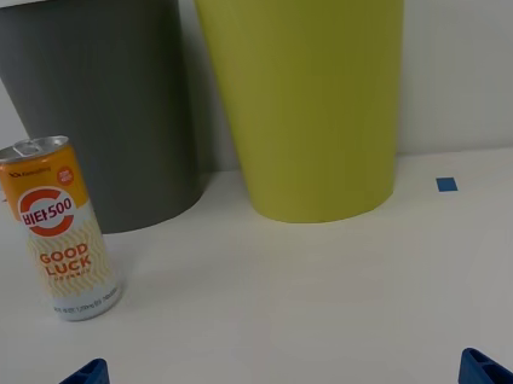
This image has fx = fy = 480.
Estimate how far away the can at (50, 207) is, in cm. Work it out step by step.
Actual size ≈ 14.1 cm
Edges: (27, 140), (88, 318)
Size in pixels = √((88 − 27)² + (318 − 140)²) = 188 px
Distance = focal length × actual size ÷ size in pixels = 480 × 14.1 ÷ 188 = 36.0 cm
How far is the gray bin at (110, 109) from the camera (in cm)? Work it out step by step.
Actual size ≈ 16.6 cm
Edges: (23, 124), (190, 101)
Size in pixels = √((190 − 23)² + (124 − 101)²) = 169 px
Distance = focal length × actual size ÷ size in pixels = 480 × 16.6 ÷ 169 = 47.1 cm
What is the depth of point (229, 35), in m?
0.392
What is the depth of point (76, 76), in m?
0.422
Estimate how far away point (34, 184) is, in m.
0.315
